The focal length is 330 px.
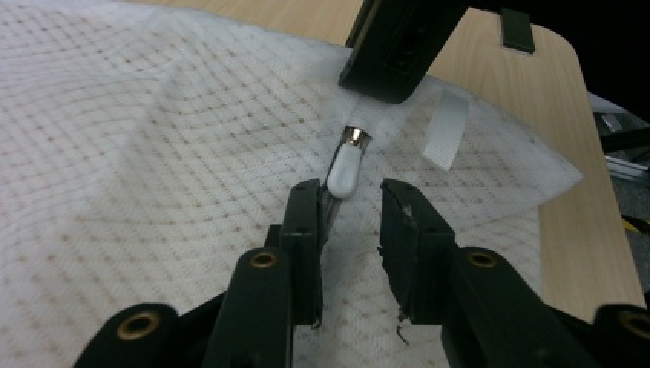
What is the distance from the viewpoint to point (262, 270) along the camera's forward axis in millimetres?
66

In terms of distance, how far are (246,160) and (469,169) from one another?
0.298ft

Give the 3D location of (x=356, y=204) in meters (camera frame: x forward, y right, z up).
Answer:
(0.125, 0.012, -0.008)

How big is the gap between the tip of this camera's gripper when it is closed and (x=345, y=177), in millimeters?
15

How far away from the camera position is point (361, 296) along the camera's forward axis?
0.12 metres

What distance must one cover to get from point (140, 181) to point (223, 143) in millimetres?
34

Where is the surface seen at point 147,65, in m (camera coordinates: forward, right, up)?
(0.147, -0.079, 0.053)

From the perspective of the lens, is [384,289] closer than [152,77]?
Yes

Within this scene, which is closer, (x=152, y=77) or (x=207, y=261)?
(x=207, y=261)

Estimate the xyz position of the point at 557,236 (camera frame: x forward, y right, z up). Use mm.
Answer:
(143, 100, -23)

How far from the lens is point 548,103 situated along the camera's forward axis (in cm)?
19.2

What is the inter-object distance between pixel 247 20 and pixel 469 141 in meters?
0.15

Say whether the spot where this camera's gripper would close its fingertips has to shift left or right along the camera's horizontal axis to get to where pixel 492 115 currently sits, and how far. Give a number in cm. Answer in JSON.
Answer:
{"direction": "right", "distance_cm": 6.0}

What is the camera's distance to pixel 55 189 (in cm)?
11.9

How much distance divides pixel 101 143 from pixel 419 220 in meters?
0.12

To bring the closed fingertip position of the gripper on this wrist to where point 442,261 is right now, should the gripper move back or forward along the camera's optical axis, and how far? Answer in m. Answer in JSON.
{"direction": "back", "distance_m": 0.044}

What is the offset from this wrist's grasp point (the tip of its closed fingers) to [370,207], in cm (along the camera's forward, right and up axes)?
(1.2, 0.8, -0.1)

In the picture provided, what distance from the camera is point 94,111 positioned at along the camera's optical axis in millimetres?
134

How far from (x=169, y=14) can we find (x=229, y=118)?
59mm

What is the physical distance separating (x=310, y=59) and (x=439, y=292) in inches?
4.18

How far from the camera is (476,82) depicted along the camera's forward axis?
19.5 cm

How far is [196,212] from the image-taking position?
0.12 metres

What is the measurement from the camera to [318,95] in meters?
0.14

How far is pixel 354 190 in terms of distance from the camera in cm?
12.4
